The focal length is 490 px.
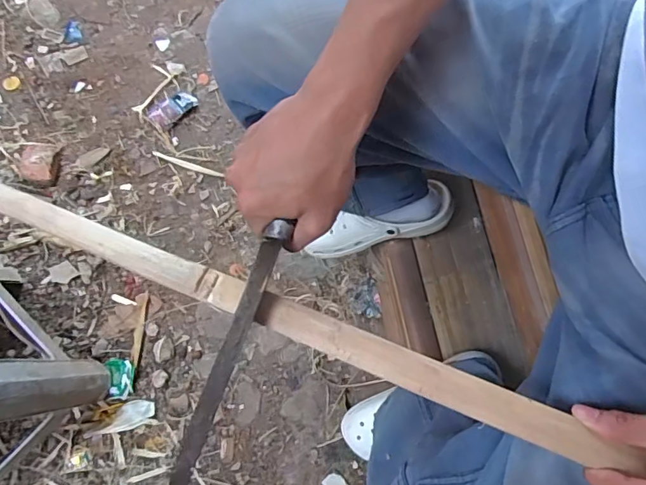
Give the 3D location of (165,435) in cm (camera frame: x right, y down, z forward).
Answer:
(-32.0, 39.2, 99.8)

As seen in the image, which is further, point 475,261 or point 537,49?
point 475,261

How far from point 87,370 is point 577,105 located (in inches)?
36.88

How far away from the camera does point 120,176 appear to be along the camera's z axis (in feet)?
3.645

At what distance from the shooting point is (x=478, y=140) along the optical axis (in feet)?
1.250

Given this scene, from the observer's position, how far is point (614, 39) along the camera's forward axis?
1.120 ft

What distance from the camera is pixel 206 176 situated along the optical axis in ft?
3.668

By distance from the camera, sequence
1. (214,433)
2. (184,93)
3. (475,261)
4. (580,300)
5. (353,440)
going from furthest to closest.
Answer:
(184,93) → (214,433) → (475,261) → (353,440) → (580,300)

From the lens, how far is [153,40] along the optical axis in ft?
3.868

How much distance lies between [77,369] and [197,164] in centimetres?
49.6

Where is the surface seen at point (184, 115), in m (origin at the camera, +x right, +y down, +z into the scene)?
(-0.318, -0.292, 1.131)

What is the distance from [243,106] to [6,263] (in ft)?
2.875

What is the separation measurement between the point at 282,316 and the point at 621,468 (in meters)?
0.227

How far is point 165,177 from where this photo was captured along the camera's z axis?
1.112m

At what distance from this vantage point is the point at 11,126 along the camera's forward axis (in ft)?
3.688

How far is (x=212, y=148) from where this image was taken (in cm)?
113.4

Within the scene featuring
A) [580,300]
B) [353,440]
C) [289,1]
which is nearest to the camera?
[580,300]

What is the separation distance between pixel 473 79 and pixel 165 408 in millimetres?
904

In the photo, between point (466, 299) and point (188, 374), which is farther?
point (188, 374)

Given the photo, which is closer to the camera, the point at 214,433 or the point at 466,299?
the point at 466,299

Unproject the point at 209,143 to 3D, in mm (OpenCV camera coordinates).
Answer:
(-264, -230, 1137)

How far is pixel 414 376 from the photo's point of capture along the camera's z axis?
320mm

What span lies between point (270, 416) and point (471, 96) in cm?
81.8
